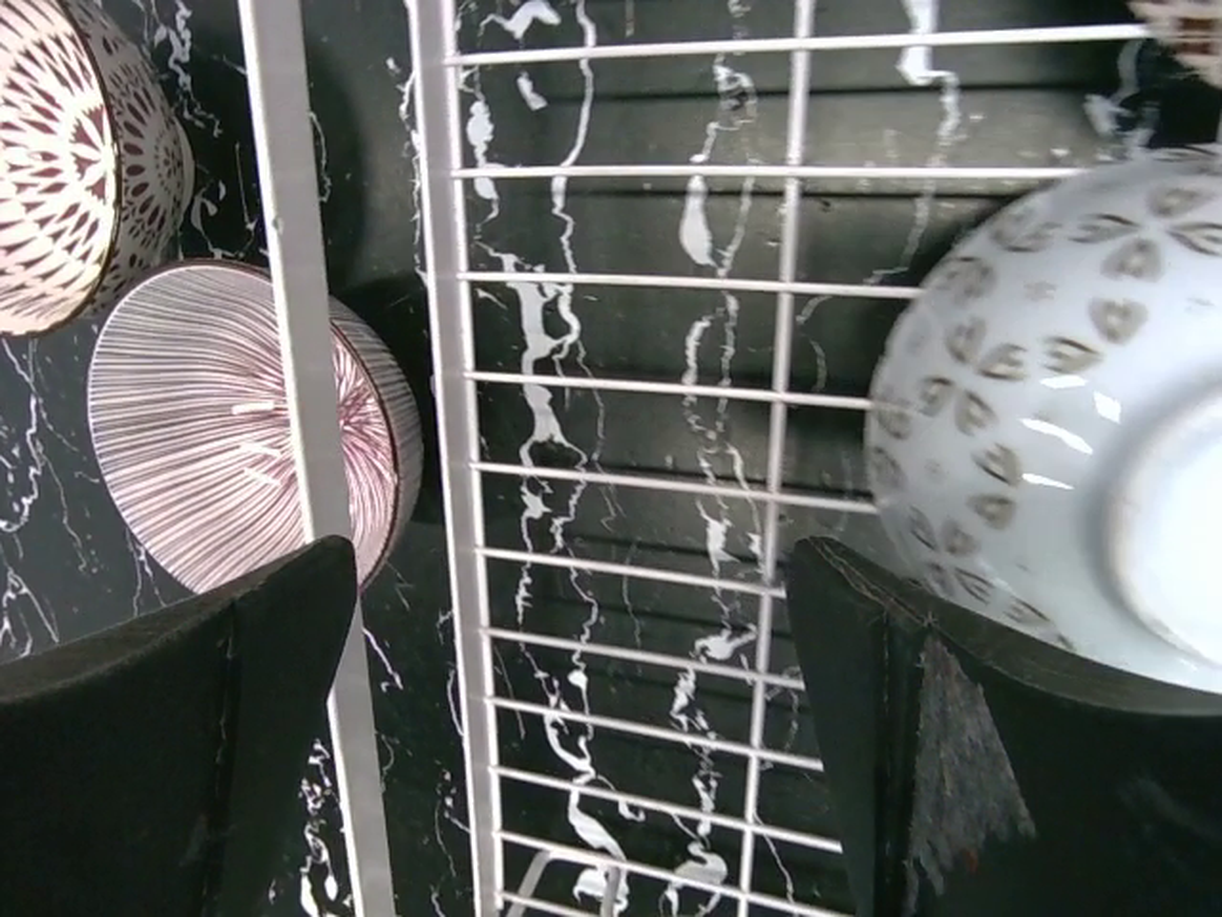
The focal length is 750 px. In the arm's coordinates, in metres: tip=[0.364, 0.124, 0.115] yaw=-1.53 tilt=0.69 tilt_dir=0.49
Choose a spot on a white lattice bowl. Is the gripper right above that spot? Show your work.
White lattice bowl: pixel (1045, 421)
Going straight down, the gripper lands at: (683, 440)
Gap right in the image ≈ 0.083 m
Gap up in the image ≈ 0.030 m
Image right, in the arm's axes = (cos(yaw), sin(yaw)) = (cos(-1.53), sin(-1.53)) = (0.041, -0.999)
Image up, in the arm's axes = (-sin(yaw), cos(yaw)) = (0.999, 0.041)
Move = gap right × image right + gap up × image up = 0.083 × (0.041, -0.999) + 0.030 × (0.999, 0.041) = (0.033, -0.082) m
New position = tip + move = (0.364, 0.124) + (0.033, -0.082) = (0.397, 0.042) m
Length of the move = √(0.033² + (-0.082)²) = 0.088 m
Lined up (within 0.02 m)? 0.088 ≥ 0.02, so no
